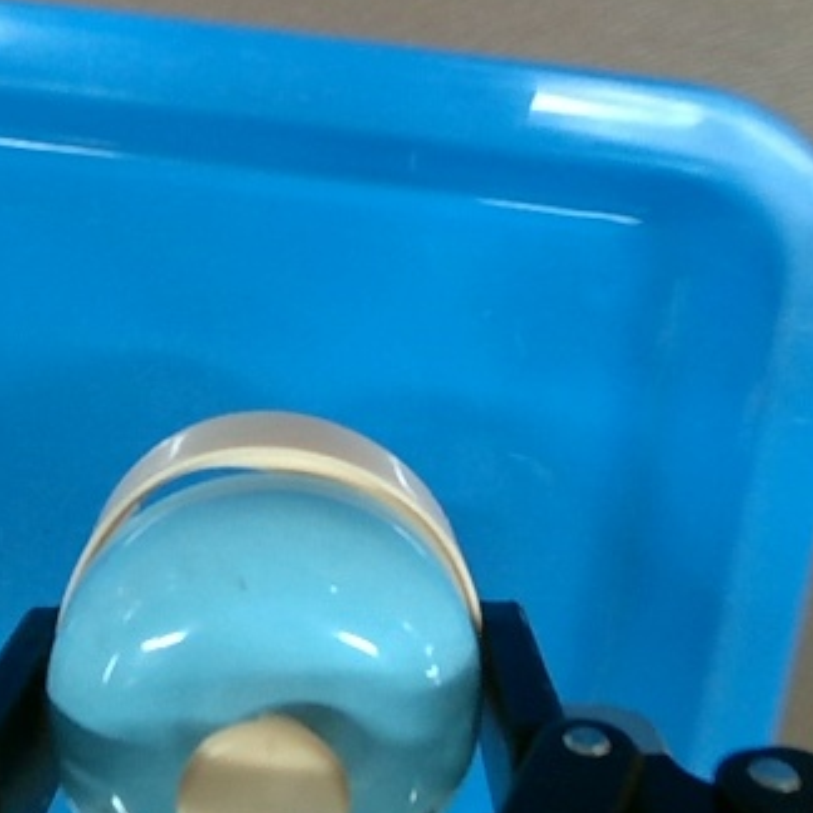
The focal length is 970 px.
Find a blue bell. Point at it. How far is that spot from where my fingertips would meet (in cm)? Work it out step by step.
Where the fingertips would meet: at (273, 643), depth ≈ 16.4 cm
Blue bell: at (264, 653), depth ≈ 11.2 cm
Ahead = object depth − fingertip depth = 11.2 − 16.4 = -5.2 cm
Right of the fingertips ≈ 0.2 cm
Down from the fingertips ≈ -1.8 cm
Total distance = √(ahead² + right² + down²) = √((-5.2)² + 0.2² + (-1.8)²) = 5.5 cm
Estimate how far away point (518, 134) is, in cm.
15.7
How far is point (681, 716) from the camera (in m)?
0.178
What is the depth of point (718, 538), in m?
0.171
